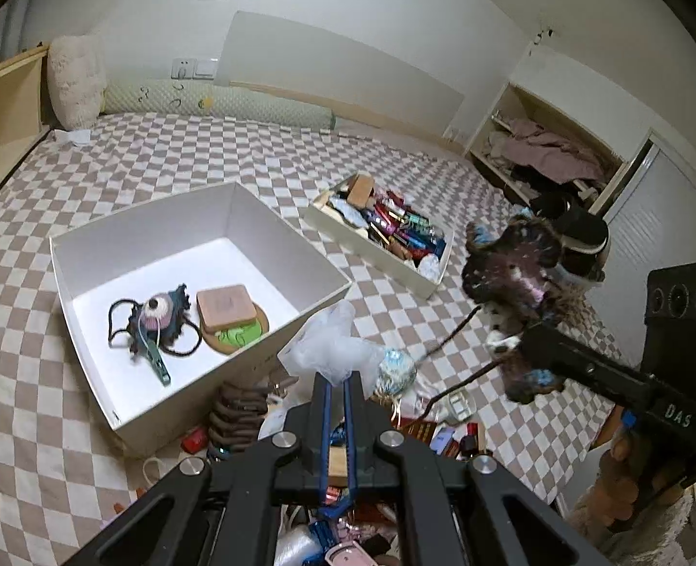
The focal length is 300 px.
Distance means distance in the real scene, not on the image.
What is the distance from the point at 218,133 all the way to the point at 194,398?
0.813 metres

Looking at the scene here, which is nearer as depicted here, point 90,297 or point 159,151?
point 90,297

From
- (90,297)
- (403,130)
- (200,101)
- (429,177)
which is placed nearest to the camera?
(90,297)

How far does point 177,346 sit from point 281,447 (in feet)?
1.059

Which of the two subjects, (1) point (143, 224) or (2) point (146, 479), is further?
(1) point (143, 224)

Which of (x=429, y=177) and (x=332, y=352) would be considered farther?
(x=429, y=177)

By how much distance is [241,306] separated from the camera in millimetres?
382

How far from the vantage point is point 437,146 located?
144.6 cm

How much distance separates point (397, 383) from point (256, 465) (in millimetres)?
305

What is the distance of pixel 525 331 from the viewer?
120mm

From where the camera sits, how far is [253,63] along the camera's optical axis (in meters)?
0.847

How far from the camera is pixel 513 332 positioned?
12.8cm

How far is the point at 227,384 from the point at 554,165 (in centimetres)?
153.2

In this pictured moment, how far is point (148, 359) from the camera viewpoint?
295mm

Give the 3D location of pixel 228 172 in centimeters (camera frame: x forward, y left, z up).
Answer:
(62.8, 27.7, 26.4)

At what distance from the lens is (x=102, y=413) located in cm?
22.2

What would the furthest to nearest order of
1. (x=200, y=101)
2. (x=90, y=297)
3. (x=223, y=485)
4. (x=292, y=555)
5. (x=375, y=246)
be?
1. (x=200, y=101)
2. (x=375, y=246)
3. (x=90, y=297)
4. (x=292, y=555)
5. (x=223, y=485)

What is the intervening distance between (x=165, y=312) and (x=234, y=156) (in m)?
0.541

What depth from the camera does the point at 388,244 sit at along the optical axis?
59.9 centimetres

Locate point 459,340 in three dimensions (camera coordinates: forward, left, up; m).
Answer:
(0.541, -0.217, -0.108)

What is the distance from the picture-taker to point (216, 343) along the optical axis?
1.136ft

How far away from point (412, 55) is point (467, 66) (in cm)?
32.6

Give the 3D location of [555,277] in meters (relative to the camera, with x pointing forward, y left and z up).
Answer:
(0.119, -0.101, 0.004)
